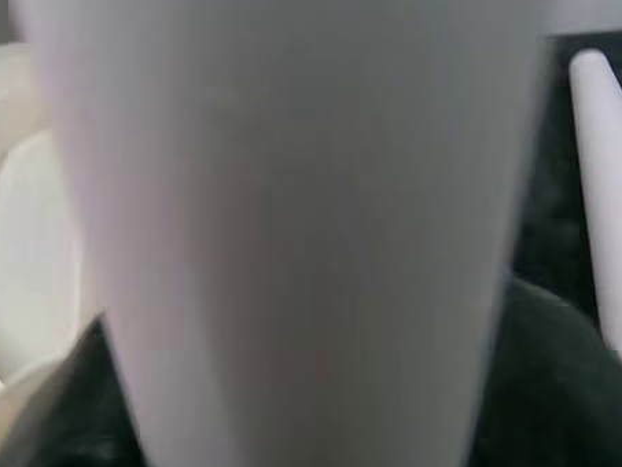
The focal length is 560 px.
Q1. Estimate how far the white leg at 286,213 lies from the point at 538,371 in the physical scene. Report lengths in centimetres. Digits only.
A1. 3.5

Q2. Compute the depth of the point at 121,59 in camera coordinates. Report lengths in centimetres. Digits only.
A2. 4.9

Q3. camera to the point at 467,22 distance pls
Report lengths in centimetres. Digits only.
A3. 4.9

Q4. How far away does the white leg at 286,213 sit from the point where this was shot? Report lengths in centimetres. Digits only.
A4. 5.3

